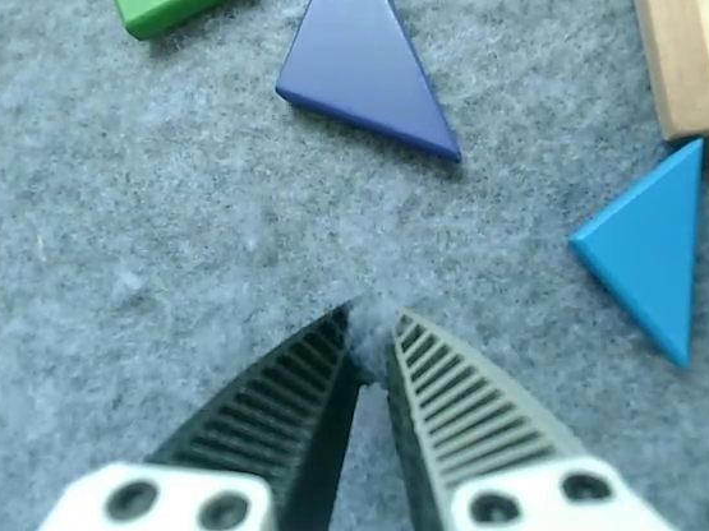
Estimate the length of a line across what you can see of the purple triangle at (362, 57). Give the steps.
Actual span ~ 3.2 cm
Edges: (279, 95), (407, 37)
Span in pixels = sqrt((407 - 279)**2 + (95 - 37)**2) = 141 px
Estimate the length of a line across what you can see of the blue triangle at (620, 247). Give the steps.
Actual span ~ 2.4 cm
Edges: (571, 244), (696, 253)
Span in pixels = sqrt((696 - 571)**2 + (253 - 244)**2) = 125 px
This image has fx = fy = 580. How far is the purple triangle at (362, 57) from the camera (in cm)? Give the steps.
Distance = focal length * actual span / span in pixels = 580 * 3.2 / 141 = 13.2 cm
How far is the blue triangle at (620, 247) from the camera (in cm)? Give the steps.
Distance = focal length * actual span / span in pixels = 580 * 2.4 / 125 = 11.1 cm
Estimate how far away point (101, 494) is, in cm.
7.2
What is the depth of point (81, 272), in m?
0.148
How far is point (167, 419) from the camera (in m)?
0.140
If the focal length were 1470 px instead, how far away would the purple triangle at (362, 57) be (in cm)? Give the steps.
Distance = focal length * actual span / span in pixels = 1470 * 3.2 / 141 = 33.4 cm
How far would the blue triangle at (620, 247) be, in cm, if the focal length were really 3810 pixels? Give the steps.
Distance = focal length * actual span / span in pixels = 3810 * 2.4 / 125 = 73.2 cm
